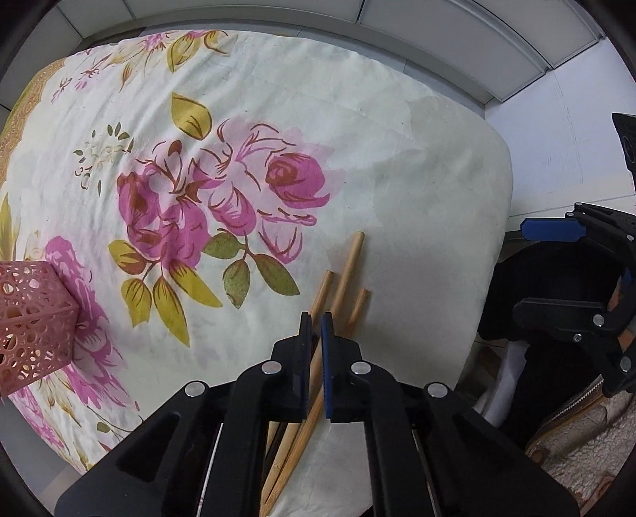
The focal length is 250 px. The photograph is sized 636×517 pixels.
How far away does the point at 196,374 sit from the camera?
0.131m

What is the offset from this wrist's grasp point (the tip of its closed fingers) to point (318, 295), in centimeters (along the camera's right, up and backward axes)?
(0.1, 1.5, -0.6)

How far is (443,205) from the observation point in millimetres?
142

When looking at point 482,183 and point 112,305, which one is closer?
point 112,305

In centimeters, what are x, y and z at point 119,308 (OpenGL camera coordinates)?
(-13.7, -3.4, -12.5)

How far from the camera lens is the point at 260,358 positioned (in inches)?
5.30

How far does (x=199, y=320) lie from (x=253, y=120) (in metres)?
0.127

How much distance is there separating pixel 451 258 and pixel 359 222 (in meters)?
0.066

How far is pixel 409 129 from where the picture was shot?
0.139m

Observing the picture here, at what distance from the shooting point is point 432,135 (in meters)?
0.140

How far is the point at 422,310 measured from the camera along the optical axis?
14.2 centimetres

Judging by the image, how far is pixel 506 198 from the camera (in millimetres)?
148

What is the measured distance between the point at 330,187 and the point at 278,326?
0.085 meters

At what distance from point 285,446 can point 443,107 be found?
27.1 cm

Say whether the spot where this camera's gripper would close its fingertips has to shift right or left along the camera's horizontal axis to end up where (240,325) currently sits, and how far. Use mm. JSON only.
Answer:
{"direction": "left", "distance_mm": 45}

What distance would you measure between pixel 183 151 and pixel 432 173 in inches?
6.36

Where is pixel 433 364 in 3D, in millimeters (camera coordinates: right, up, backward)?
(79, -72, -144)

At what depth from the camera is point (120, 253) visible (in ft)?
0.411

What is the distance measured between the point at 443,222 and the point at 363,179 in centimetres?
5.9

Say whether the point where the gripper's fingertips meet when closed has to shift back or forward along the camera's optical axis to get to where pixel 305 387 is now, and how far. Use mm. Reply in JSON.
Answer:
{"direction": "back", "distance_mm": 55}

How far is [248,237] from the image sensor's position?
13.4 cm

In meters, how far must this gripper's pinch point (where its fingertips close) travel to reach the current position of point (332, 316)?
0.010

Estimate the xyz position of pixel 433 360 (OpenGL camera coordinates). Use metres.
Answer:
(0.078, -0.068, -0.144)
